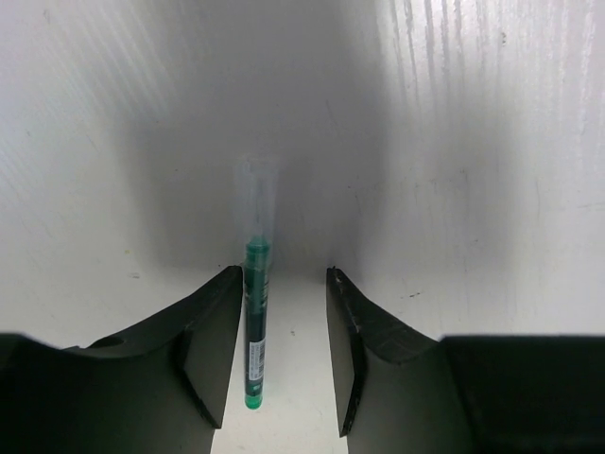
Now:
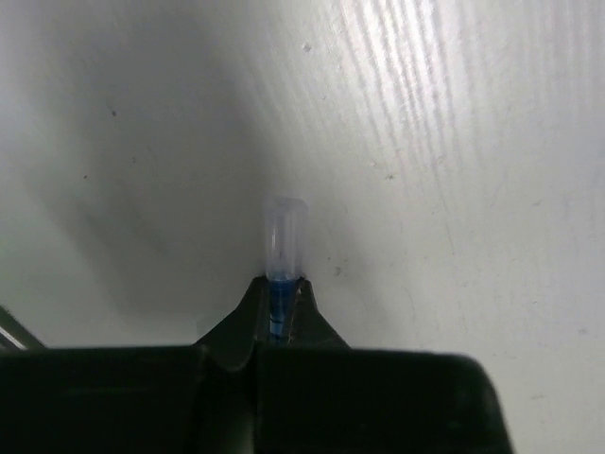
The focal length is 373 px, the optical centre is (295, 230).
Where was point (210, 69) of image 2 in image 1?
out of view
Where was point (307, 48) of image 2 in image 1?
out of view
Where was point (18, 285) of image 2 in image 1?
out of view
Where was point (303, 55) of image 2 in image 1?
out of view
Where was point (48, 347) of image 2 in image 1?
on the gripper
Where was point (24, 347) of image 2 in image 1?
on the gripper
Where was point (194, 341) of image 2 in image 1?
on the gripper
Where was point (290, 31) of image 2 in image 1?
out of view
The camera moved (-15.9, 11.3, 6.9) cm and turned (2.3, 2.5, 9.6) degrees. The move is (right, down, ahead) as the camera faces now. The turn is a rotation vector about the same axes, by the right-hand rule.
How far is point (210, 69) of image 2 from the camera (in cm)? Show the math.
Same point in image 1: out of view, so can't triangulate
Estimated depth ≈ 10.3 cm
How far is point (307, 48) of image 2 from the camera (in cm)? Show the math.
Same point in image 1: out of view, so can't triangulate
Estimated depth ≈ 10.1 cm
